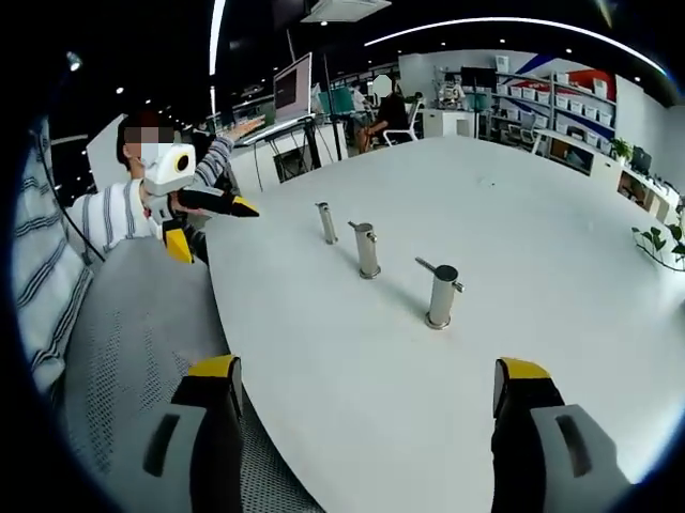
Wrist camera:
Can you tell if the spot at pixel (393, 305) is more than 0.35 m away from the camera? No
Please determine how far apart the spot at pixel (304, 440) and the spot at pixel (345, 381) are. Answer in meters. 0.065 m
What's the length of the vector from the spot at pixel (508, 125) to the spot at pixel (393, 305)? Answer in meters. 5.202 m
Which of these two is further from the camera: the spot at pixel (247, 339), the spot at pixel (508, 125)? The spot at pixel (508, 125)
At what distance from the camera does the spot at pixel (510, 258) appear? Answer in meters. 0.252 m
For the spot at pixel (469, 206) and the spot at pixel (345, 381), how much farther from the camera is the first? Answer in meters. 0.193 m
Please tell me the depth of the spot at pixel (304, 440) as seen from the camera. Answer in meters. 0.133 m
